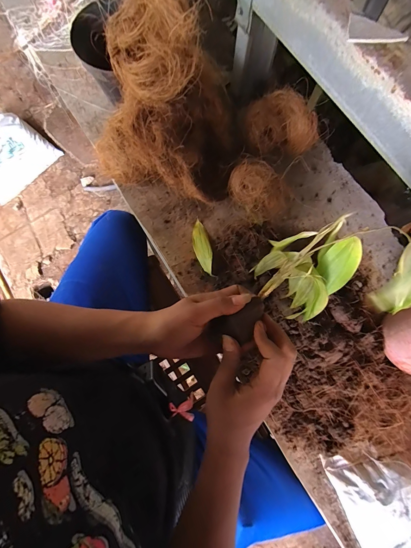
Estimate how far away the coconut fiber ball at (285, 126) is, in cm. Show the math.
Edges: (242, 121), (317, 121)
Real size ~ 14.1 cm
Size in the image = 317 - 242 = 75 px
Focal length ~ 270 px
Distance from the camera = focal length * real size / size in the image = 270 * 14.1 / 75 = 50.8 cm
